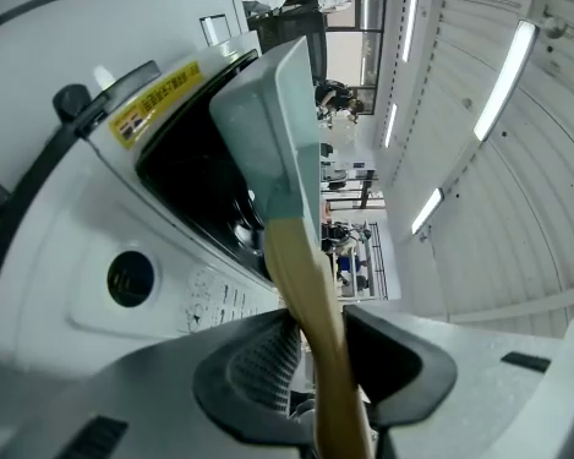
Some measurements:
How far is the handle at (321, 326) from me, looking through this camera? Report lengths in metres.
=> 0.09 m
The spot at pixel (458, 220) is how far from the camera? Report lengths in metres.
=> 2.03 m
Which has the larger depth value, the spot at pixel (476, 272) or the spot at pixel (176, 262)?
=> the spot at pixel (476, 272)
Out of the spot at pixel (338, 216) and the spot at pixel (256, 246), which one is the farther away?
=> the spot at pixel (338, 216)
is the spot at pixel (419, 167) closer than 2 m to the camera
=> no
